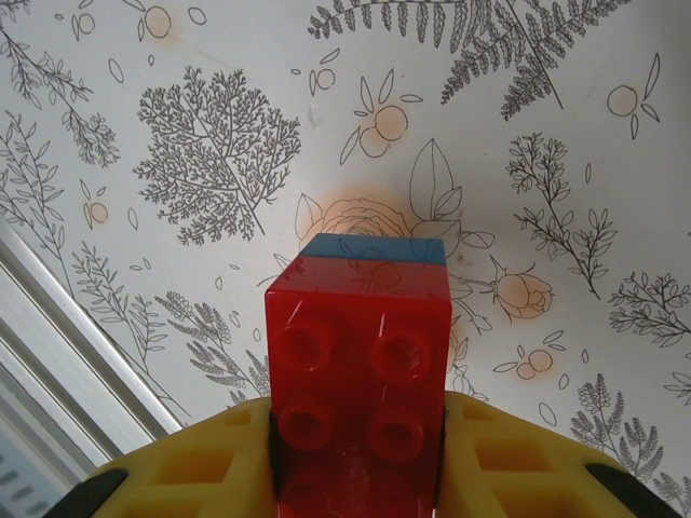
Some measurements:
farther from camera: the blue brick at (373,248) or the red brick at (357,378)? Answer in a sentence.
From the camera's viewpoint, the farther of the blue brick at (373,248) and the red brick at (357,378) is the blue brick.
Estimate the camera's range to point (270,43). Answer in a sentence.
The estimated depth of point (270,43) from the camera is 5 inches.
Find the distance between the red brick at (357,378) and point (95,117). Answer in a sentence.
As the crow flies, the red brick at (357,378) to point (95,117) is 5 inches.
